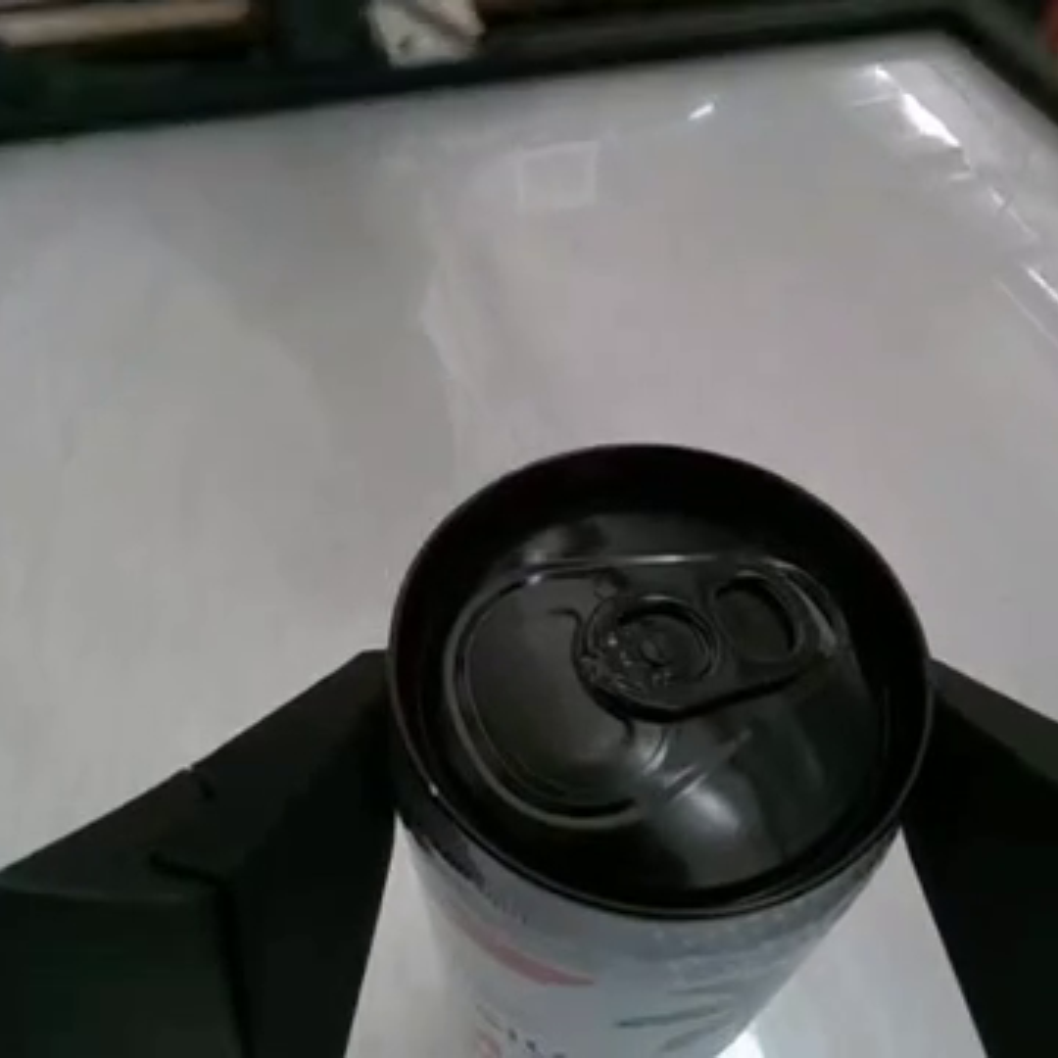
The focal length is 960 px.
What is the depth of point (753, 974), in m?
0.094
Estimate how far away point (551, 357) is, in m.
0.388
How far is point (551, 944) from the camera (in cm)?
9.1
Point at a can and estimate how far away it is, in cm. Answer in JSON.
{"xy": [659, 695], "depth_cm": 9.3}
